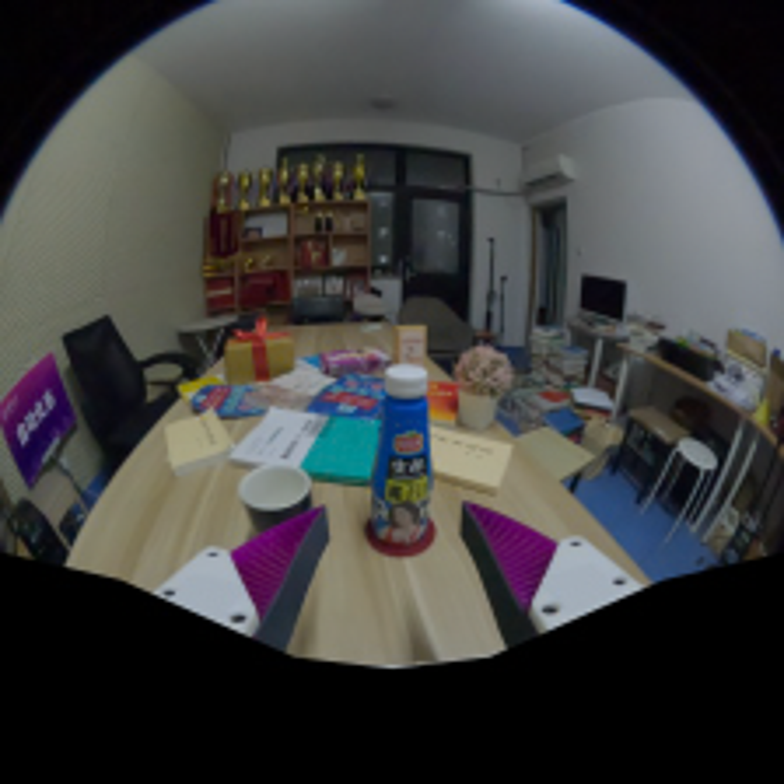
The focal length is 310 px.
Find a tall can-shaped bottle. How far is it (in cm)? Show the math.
Location: (404, 442)
Edges: (379, 460), (428, 460)
Span in pixels = 428 − 379 = 49 px
Physical span ≈ 5.0 cm
Distance = focal length × physical span ÷ span in pixels = 310 × 5.0 ÷ 49 = 31.6 cm
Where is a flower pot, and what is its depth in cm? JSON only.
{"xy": [484, 372], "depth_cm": 57.5}
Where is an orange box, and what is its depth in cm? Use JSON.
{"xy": [253, 351], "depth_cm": 79.4}
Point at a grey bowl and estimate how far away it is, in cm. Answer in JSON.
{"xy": [278, 495], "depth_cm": 33.8}
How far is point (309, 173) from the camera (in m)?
2.657
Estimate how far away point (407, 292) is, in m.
3.535
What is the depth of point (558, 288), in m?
3.235
